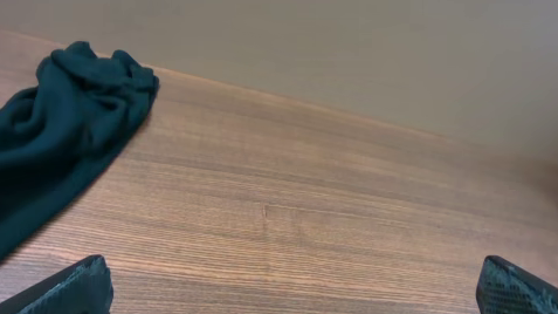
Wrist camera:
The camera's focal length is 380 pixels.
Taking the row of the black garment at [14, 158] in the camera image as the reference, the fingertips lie below it.
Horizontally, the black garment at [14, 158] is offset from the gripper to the left.
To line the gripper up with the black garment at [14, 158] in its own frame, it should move 8.2 inches left and 2.4 inches down.
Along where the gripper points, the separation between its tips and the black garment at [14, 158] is 6.7 inches.
